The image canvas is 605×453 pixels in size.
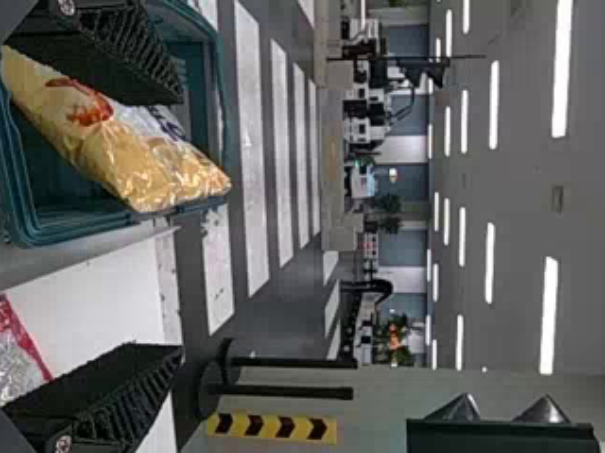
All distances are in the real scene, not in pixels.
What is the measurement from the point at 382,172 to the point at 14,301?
13282 mm

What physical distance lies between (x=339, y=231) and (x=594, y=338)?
4.291m

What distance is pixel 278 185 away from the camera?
13.607 ft

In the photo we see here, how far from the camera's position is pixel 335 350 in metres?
8.222

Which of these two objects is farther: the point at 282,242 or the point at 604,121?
the point at 282,242

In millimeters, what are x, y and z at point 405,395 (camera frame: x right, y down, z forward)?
(683, 1118, 2654)

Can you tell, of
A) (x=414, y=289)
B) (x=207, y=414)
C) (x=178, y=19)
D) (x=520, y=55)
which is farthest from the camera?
(x=414, y=289)

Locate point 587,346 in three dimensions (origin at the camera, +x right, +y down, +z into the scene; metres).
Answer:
(2.275, 0.964, 3.079)

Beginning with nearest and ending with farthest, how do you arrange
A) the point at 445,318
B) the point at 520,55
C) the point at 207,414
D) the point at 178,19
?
1. the point at 178,19
2. the point at 207,414
3. the point at 520,55
4. the point at 445,318

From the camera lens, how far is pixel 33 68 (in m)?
0.324

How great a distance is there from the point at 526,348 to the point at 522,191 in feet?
5.987

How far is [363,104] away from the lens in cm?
882.7

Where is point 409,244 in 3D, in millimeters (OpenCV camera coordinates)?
(3521, 589, 13225)

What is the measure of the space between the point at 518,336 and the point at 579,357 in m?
1.557

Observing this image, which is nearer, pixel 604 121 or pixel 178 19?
pixel 178 19

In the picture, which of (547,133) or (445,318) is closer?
(547,133)

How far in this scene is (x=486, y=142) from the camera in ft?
20.806

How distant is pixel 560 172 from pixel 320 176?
370.4 cm

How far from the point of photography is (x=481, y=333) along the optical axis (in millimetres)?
6645

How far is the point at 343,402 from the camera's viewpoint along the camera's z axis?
2621mm

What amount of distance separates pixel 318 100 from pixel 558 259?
13.798 ft

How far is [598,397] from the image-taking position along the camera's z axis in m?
2.435

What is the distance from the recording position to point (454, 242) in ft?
30.421
